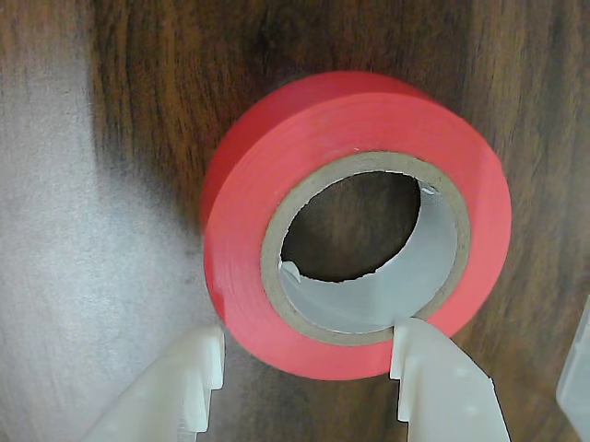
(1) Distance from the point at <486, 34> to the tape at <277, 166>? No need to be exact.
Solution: 6 centimeters
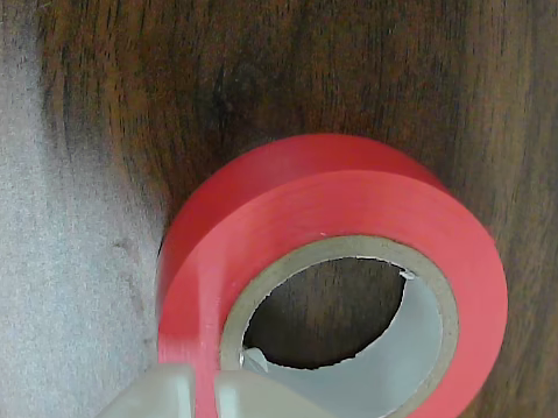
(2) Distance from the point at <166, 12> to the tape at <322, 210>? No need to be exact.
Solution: 4 centimeters
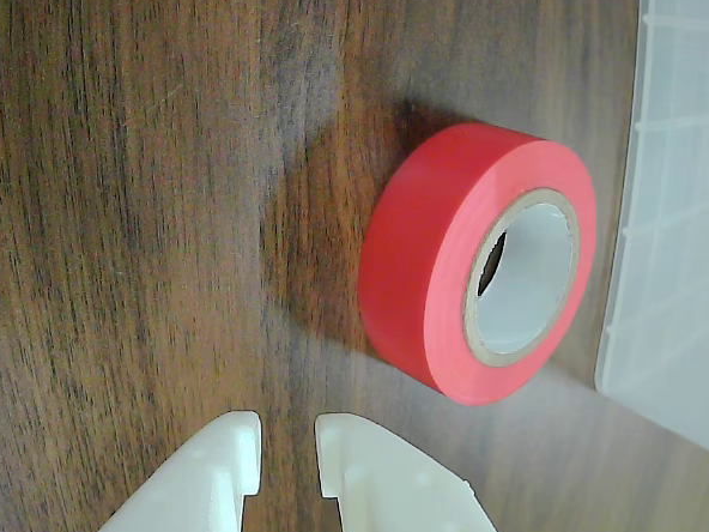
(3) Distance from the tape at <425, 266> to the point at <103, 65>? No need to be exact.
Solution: 8 centimeters
